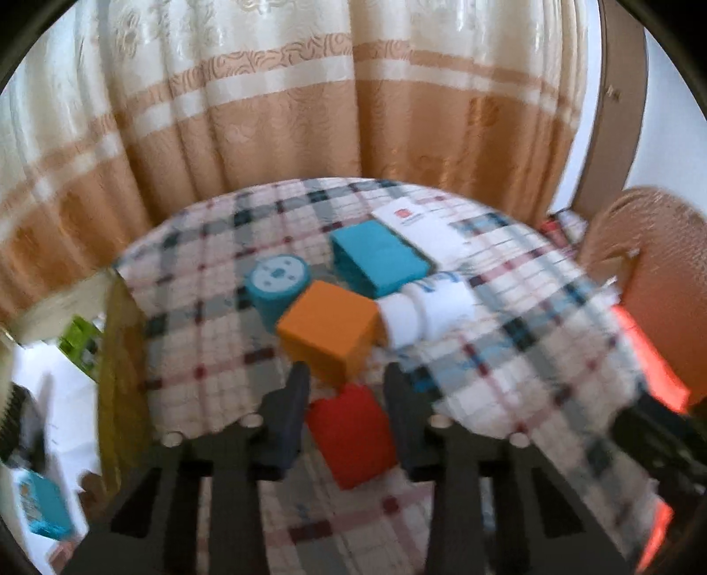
Guess how far the spot at (480, 315) is from the lens. No need to be exact. Tell me briefly. -> The spot at (480, 315) lies at roughly 171 mm from the camera.
Guess how far the spot at (278, 187) is from the lens. No need to be exact. Tell me briefly. -> The spot at (278, 187) lies at roughly 290 mm from the camera.
Guess how far the spot at (315, 342) is from the lens. No need to be exact. Tell me briefly. -> The spot at (315, 342) lies at roughly 123 mm from the camera.
Guess how far the spot at (333, 502) is from the lens. No need to be exact. Tell me briefly. -> The spot at (333, 502) lies at roughly 105 mm from the camera.
Guess how far the spot at (525, 325) is from the lens. No need to be exact. Tell me briefly. -> The spot at (525, 325) lies at roughly 160 mm from the camera.
Guess how far the spot at (178, 273) is from the lens. No need to be exact. Tell me briefly. -> The spot at (178, 273) lies at roughly 212 mm from the camera.
Estimate the real-world distance between the spot at (333, 502) and the spot at (304, 435). No need to be exact. Tell me briefly. -> The Euclidean distance from the spot at (333, 502) to the spot at (304, 435) measures 40 mm.
How far is the spot at (304, 435) from where the picture was taken? No need to be exact. Tell me briefly. -> The distance from the camera to the spot at (304, 435) is 129 mm.
